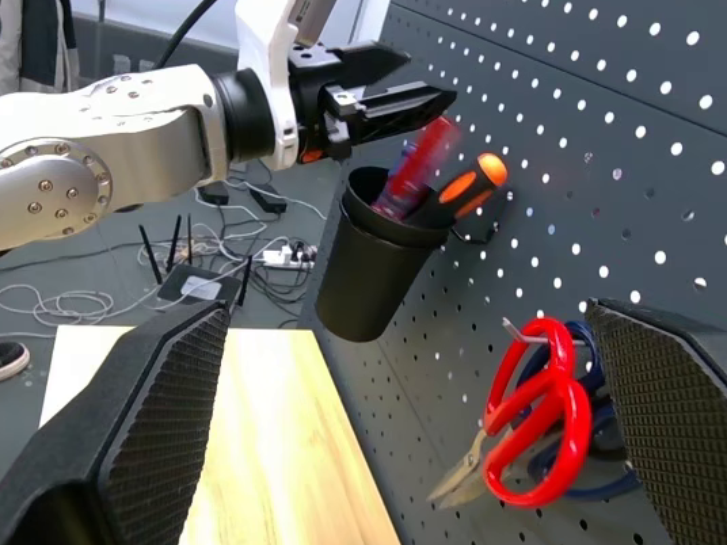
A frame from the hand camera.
Question: the depth at the black cup located at <375, 260>?
Answer: 35.3 centimeters

Question: How far does the camera sit from the red screwdriver located at <418, 159>?
Answer: 33.1 centimeters

Question: Distance, the red screwdriver located at <418, 159> to the black cup located at <375, 260>?
Answer: 7.1 centimeters

Question: What's the depth to point <358, 316>?
Answer: 38.9 centimeters

